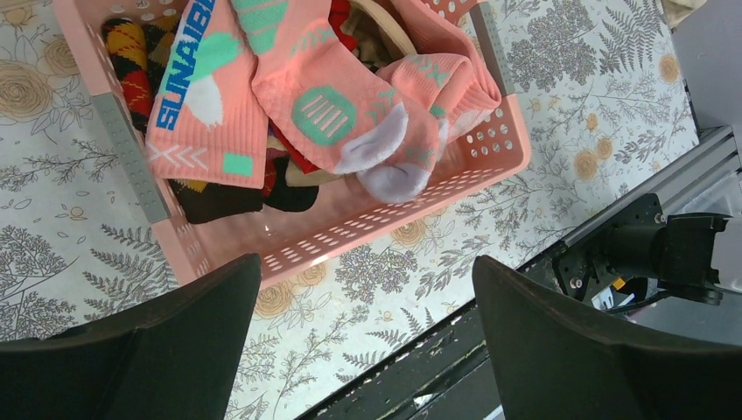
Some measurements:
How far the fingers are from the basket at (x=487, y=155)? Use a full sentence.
Measured at the fingertips, my distance to the basket is 255 mm.
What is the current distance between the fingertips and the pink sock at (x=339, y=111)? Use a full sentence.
The distance separating the pink sock at (x=339, y=111) from the fingertips is 179 mm.
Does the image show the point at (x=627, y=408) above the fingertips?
No.
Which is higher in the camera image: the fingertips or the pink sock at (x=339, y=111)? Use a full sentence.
In the camera image, the pink sock at (x=339, y=111) appears higher than the fingertips.
